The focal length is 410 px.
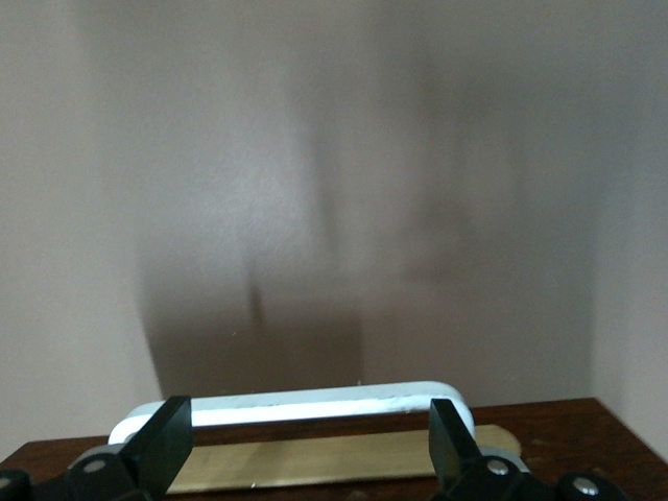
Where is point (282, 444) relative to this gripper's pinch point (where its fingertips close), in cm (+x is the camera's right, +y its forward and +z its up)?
(-1.7, 3.3, -3.0)

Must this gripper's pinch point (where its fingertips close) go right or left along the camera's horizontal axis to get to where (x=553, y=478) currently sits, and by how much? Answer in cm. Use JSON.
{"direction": "right", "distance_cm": 10.8}

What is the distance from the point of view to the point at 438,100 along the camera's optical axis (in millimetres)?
281

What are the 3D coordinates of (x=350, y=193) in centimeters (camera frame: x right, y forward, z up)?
(0.9, 29.9, 4.5)

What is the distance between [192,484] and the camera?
179mm

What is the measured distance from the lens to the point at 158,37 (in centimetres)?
27.7

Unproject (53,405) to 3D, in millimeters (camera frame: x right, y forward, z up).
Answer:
(-248, 350, -131)

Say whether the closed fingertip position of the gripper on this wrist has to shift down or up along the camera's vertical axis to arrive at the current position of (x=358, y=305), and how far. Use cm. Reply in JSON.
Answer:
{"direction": "up", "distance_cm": 2.3}

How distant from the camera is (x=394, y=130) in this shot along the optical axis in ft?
0.942

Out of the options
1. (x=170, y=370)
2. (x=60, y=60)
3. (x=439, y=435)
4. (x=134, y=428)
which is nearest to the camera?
(x=439, y=435)

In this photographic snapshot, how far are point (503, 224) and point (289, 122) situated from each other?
17.4cm

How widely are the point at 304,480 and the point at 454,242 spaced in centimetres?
19.7

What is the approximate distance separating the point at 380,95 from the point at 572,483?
0.251m

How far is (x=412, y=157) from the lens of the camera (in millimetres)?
291

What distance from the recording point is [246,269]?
315 mm

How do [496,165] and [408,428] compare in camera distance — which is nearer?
[408,428]

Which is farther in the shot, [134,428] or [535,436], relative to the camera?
[535,436]

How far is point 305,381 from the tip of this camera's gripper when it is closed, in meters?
0.178

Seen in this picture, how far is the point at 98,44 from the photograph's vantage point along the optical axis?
0.279 m

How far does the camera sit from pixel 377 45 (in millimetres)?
274

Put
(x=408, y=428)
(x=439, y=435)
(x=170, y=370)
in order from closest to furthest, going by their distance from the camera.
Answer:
(x=439, y=435), (x=408, y=428), (x=170, y=370)

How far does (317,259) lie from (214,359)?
0.123 m

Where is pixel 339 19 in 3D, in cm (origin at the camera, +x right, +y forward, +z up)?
(0.2, 27.1, 15.9)

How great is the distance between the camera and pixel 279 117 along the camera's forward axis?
0.287m

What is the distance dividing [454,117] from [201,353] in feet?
0.880

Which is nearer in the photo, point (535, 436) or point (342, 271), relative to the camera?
point (535, 436)

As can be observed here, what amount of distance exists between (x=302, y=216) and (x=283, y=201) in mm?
18
